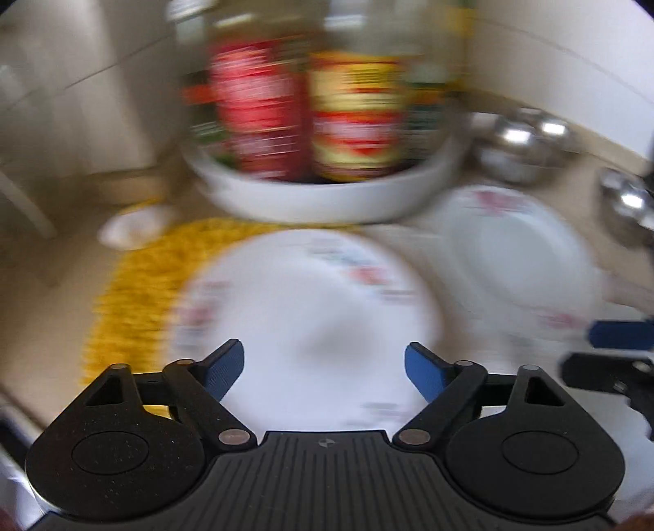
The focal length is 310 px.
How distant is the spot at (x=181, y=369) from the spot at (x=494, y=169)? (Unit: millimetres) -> 340 millimetres
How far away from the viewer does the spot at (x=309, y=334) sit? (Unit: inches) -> 8.0 inches
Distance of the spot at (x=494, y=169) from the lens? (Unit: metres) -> 0.288 metres
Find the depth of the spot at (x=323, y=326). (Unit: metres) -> 0.207 metres
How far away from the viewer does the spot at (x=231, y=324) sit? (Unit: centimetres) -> 21.0 centimetres
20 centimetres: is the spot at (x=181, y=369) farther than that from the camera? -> nope
